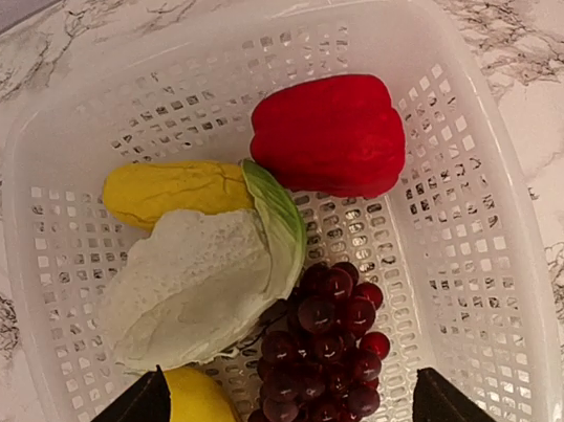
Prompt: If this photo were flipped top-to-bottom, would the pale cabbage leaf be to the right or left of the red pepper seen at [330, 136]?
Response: Left.

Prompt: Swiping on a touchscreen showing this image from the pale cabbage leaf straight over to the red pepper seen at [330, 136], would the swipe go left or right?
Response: Right.

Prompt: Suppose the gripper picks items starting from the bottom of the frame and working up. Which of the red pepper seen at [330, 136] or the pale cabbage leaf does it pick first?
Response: The pale cabbage leaf.

